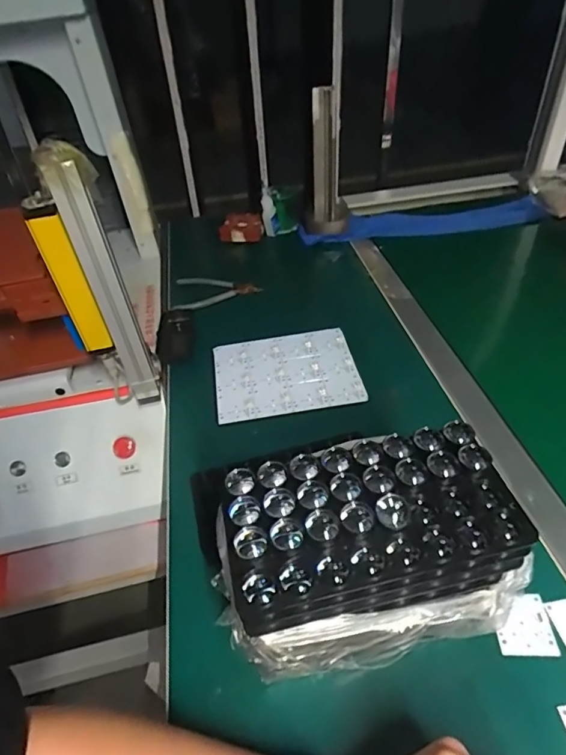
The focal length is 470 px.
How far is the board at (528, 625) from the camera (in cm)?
38.5
